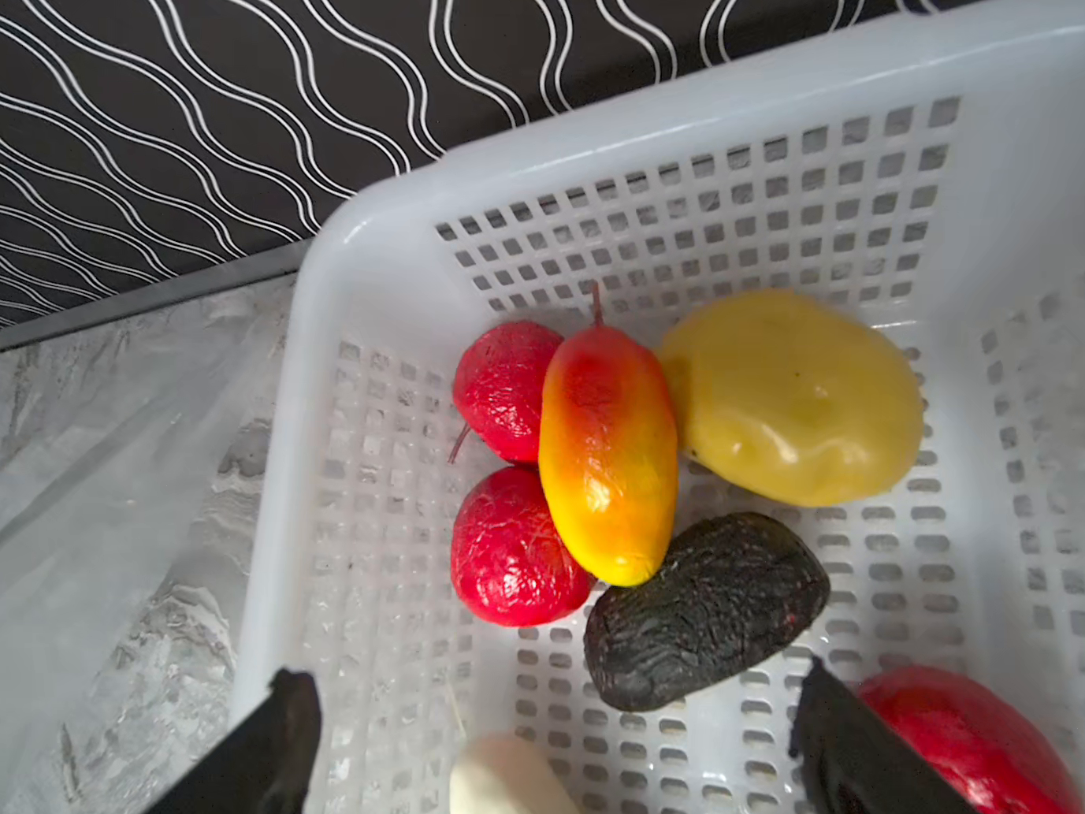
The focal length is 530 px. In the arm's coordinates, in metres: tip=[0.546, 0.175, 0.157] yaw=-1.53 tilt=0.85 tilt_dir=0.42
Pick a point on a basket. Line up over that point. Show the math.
Basket: pixel (730, 105)
Where the gripper would land: (659, 645)
Gap right in the picture ≈ 0.041 m
Gap up in the picture ≈ 0.138 m
Picture right, in the arm's axes = (cos(yaw), sin(yaw)) = (cos(-1.53), sin(-1.53)) = (0.041, -0.999)
Picture up, in the arm's axes = (-sin(yaw), cos(yaw)) = (0.999, 0.041)
Move = gap right × picture right + gap up × picture up = 0.041 × (0.041, -0.999) + 0.138 × (0.999, 0.041) = (0.140, -0.035) m
New position = tip + move = (0.546, 0.175) + (0.140, -0.035) = (0.686, 0.140) m
Length of the move = √(0.140² + (-0.035)²) = 0.144 m
Lined up to begin with (within 0.02 m)? 0.144 ≥ 0.02, so no
